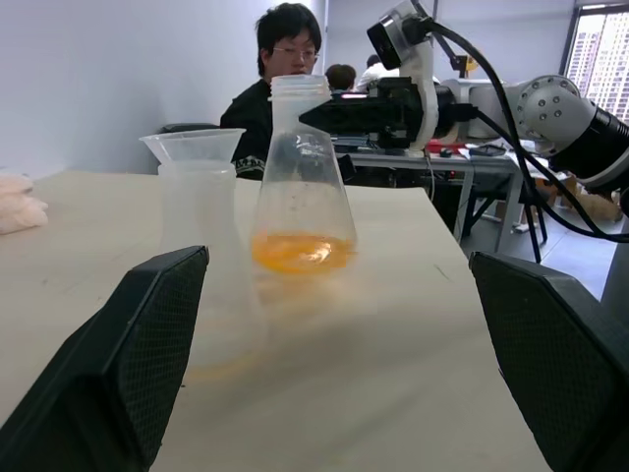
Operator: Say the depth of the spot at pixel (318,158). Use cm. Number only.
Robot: 34.0
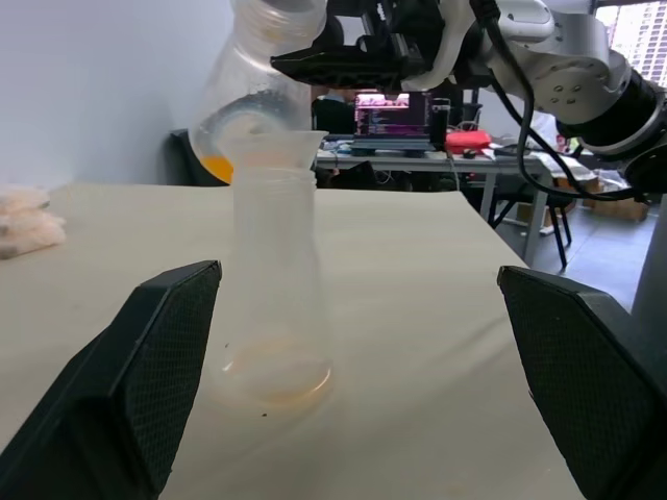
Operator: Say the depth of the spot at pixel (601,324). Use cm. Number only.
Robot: 6.6
